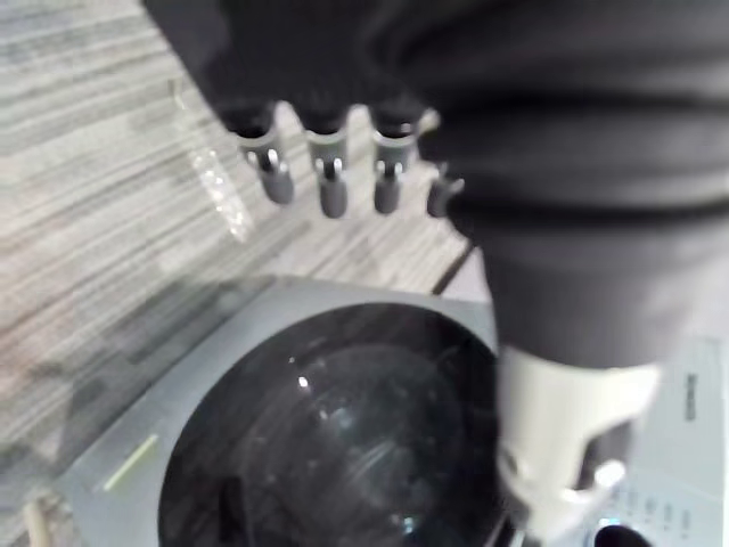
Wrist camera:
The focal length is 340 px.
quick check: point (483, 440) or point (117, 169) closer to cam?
point (483, 440)

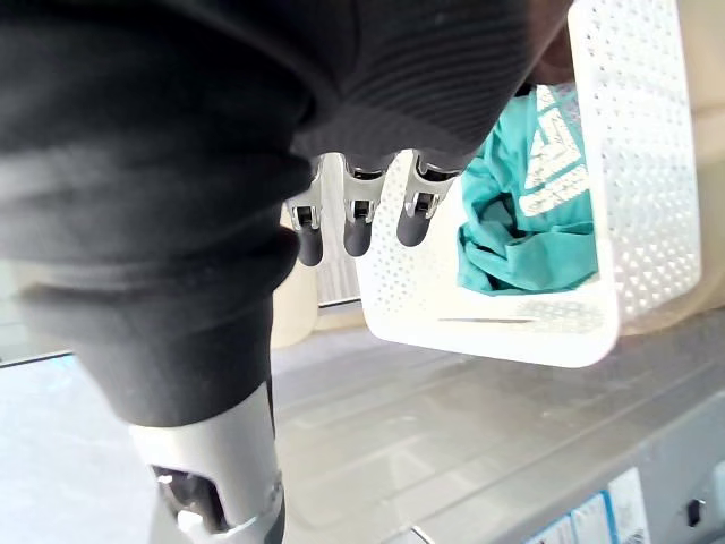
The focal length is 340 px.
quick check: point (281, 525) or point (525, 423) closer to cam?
point (281, 525)

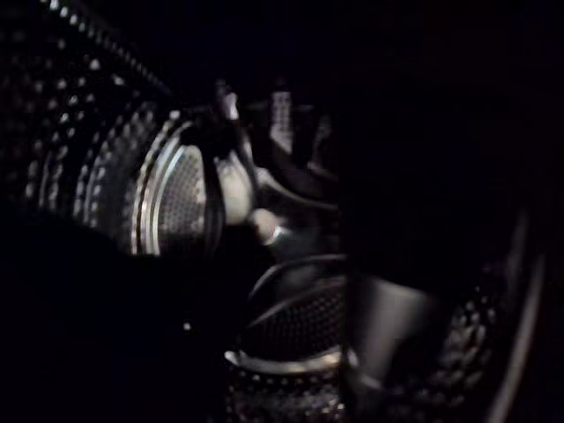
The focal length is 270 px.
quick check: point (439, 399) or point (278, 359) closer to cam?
point (439, 399)

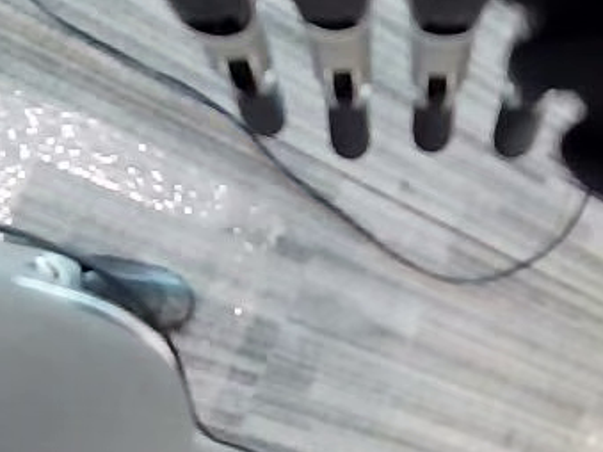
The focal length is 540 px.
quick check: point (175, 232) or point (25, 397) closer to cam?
point (25, 397)

